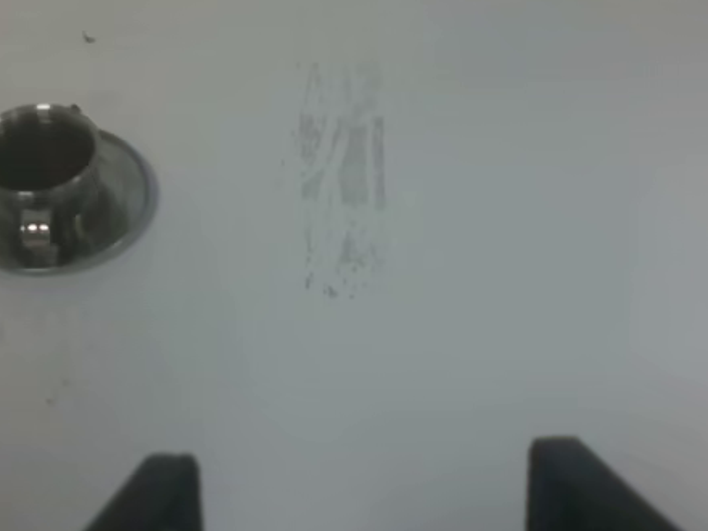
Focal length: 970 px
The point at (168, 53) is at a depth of 53 centimetres.
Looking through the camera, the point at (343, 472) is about 38 centimetres away.
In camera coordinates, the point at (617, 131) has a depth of 51 centimetres.
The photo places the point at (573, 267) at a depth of 45 centimetres.
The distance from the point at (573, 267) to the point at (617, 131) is 10 centimetres.
